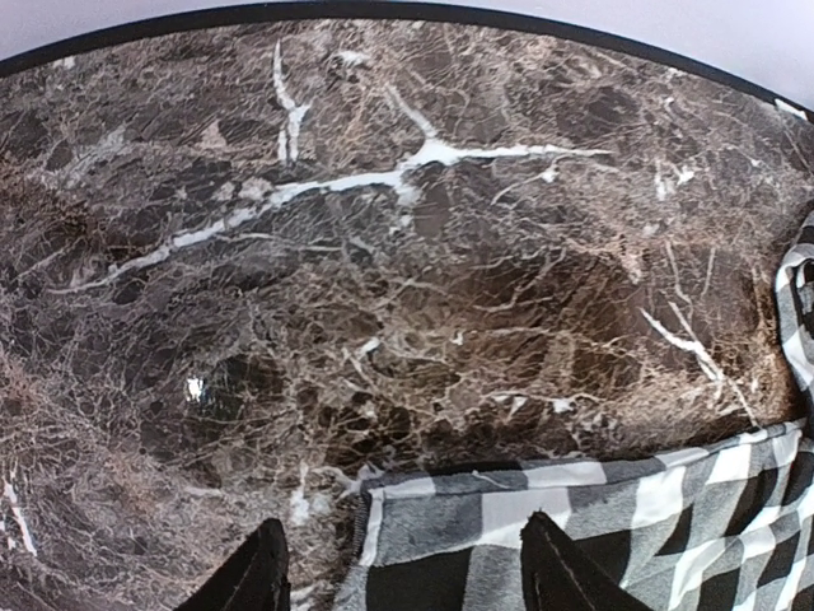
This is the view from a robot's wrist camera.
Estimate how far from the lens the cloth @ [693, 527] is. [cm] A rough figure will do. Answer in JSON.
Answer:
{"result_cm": 18}
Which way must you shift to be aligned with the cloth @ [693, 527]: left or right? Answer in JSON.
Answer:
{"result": "right"}
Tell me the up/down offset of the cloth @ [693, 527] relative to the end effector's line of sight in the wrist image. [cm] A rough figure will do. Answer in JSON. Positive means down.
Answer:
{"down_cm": 10}
